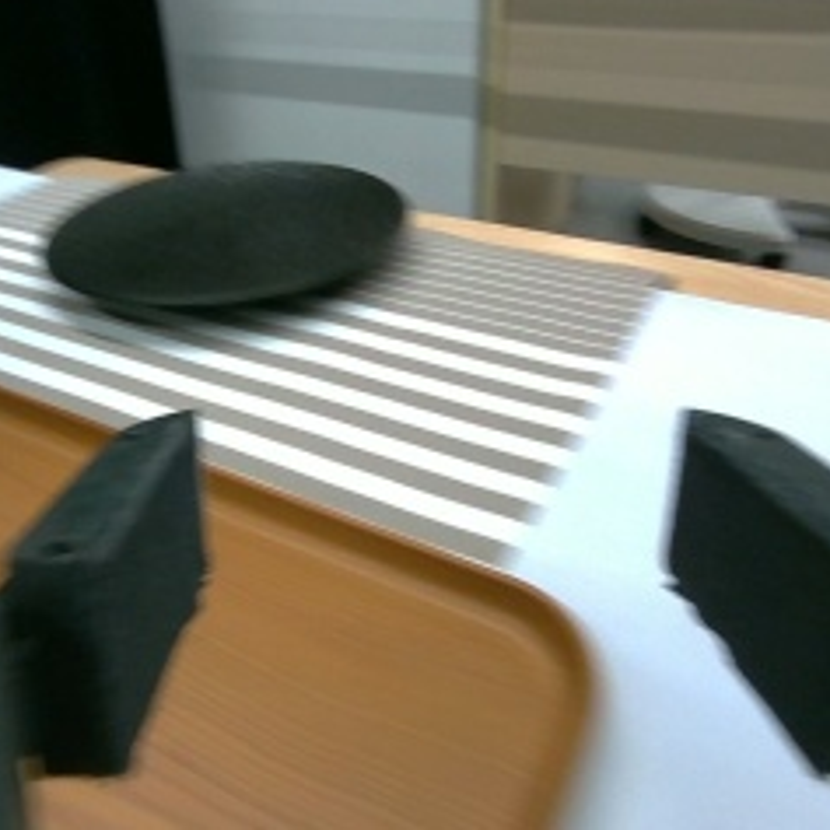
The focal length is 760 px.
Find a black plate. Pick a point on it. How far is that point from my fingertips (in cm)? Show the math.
Where the fingertips would meet: at (433, 453), depth ≈ 11.2 cm
Black plate: at (243, 232), depth ≈ 45.4 cm
Ahead = object depth - fingertip depth = 45.4 - 11.2 = 34.2 cm
Right of the fingertips ≈ -8.6 cm
Down from the fingertips ≈ -11.1 cm
Total distance = √(ahead² + right² + down²) = √(34.2² + (-8.6)² + (-11.1)²) = 37.0 cm
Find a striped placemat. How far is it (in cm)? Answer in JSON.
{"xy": [393, 397], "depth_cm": 32.2}
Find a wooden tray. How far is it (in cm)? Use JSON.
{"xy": [376, 691], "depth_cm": 20.4}
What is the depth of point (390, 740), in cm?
19.2
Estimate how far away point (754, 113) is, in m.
1.236
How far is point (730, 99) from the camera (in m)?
1.244
